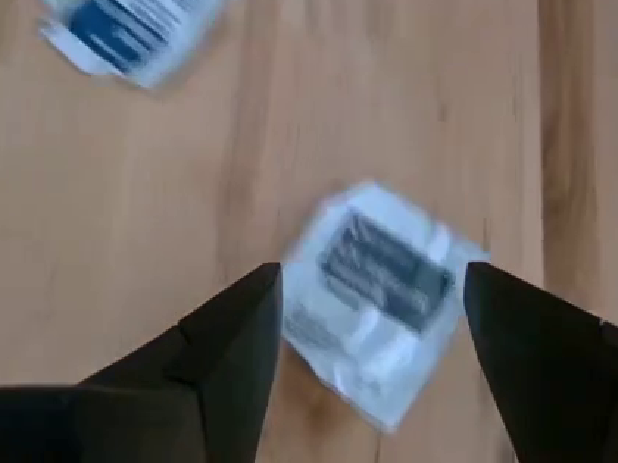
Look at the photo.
Depth-wise, along the approach, the lone white printed sachet near (374, 294) lies in front of the fingers by 2.8 centimetres.
From the wrist cam's viewpoint, getting the tool on the lone white printed sachet near (374, 294) means going down.
